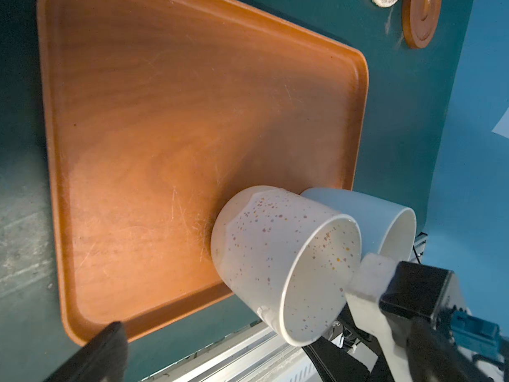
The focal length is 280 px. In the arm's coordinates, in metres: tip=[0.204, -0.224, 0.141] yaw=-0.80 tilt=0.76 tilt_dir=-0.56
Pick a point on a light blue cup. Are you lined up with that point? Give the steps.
Light blue cup: pixel (385, 221)
Spot straight below the gripper: (130, 207)
Gap right in the picture ≈ 0.167 m
Gap up in the picture ≈ -0.032 m
Picture right, in the arm's axes = (cos(yaw), sin(yaw)) = (cos(-0.80), sin(-0.80)) = (0.697, -0.717)
Picture up, in the arm's axes = (-sin(yaw), cos(yaw)) = (0.717, 0.697)
Move = gap right × picture right + gap up × picture up = 0.167 × (0.697, -0.717) + (-0.032) × (0.717, 0.697) = (0.093, -0.142) m
Goal = tip + move = (0.204, -0.224) + (0.093, -0.142) = (0.297, -0.366) m
Distance to move = √(0.093² + (-0.142)²) = 0.170 m
Lined up (within 0.02 m)? 0.170 ≥ 0.02, so no
